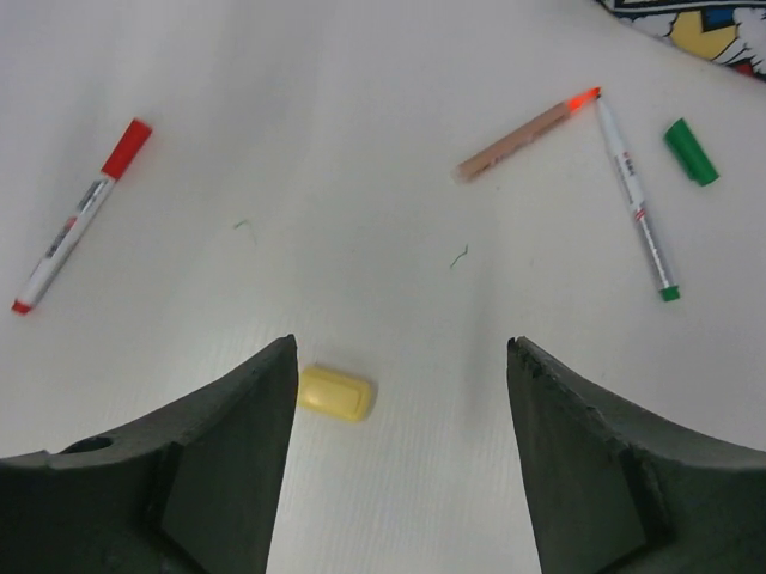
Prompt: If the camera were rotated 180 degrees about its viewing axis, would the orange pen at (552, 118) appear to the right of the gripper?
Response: no

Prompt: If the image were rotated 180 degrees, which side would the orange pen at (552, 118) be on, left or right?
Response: left

